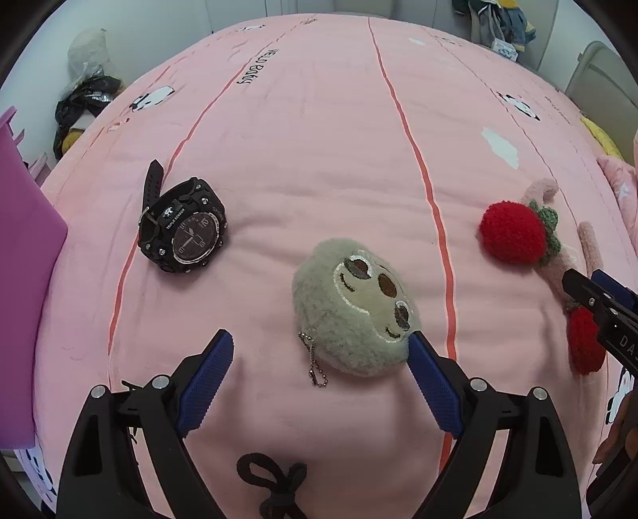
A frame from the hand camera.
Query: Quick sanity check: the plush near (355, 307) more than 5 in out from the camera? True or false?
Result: false
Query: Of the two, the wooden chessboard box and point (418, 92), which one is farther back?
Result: not in view
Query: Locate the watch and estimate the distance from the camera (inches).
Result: (180, 232), 5 in
